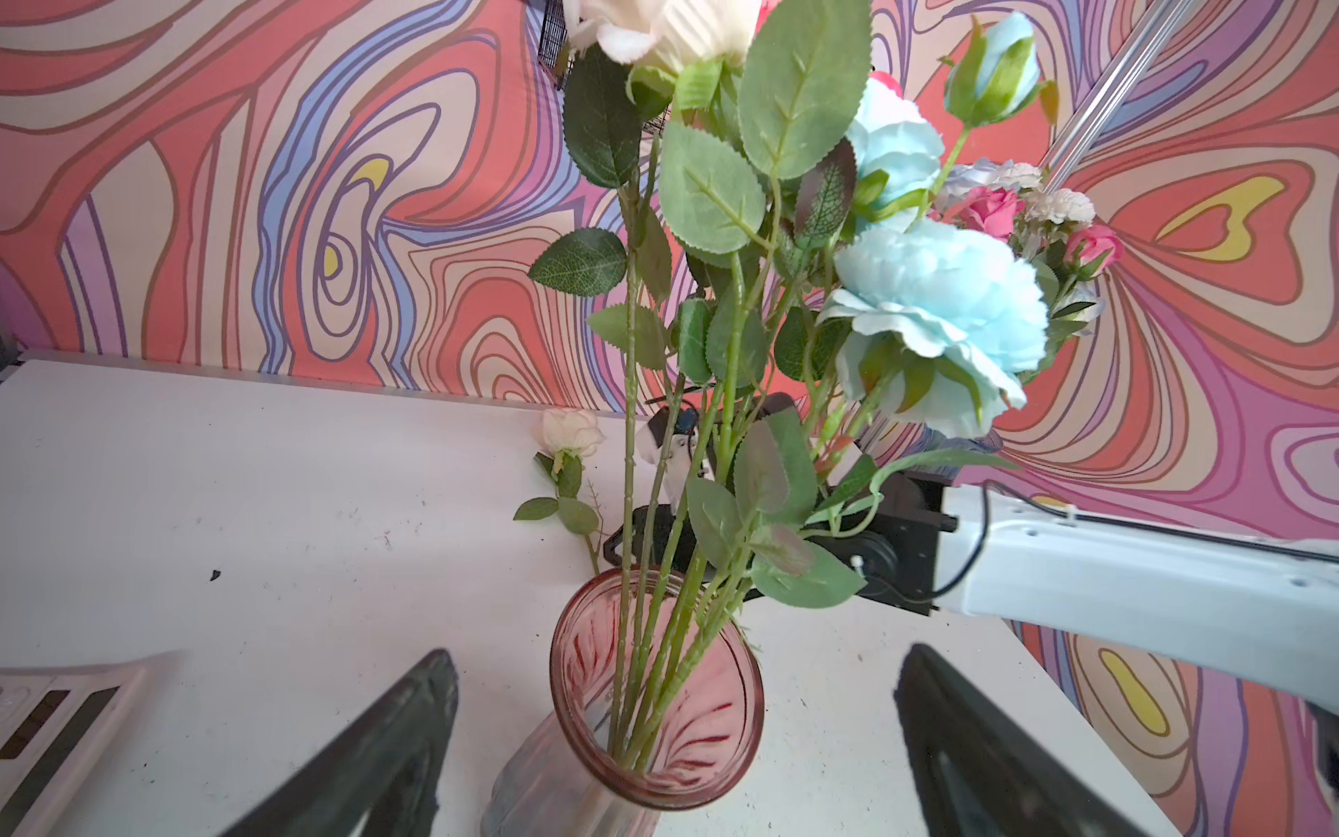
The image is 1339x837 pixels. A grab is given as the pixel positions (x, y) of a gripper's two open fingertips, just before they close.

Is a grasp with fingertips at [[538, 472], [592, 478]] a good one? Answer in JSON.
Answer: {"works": true}

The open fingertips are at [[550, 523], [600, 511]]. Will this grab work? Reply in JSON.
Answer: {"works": false, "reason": "slips"}

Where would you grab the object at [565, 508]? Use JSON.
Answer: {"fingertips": [[543, 470], [589, 479]]}

